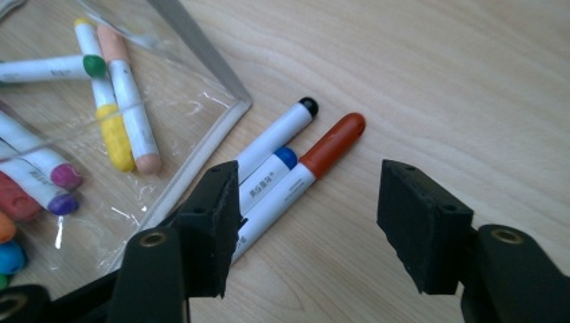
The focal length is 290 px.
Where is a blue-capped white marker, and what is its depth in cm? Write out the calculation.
Position in the image: (280, 163)
Edges: (255, 170), (271, 186)
Apparent size = sqrt((271 - 255)^2 + (186 - 170)^2) = 23 px
True size: about 1.4 cm
Depth = focal length * true size / apparent size = 290 * 1.4 / 23 = 17.7 cm
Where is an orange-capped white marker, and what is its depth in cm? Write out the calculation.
Position in the image: (343, 135)
Edges: (285, 175), (302, 193)
Apparent size = sqrt((302 - 285)^2 + (193 - 175)^2) = 25 px
True size: about 1.4 cm
Depth = focal length * true size / apparent size = 290 * 1.4 / 25 = 16.2 cm
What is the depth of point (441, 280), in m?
0.07
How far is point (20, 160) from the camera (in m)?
0.19
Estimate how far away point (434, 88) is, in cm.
18.9
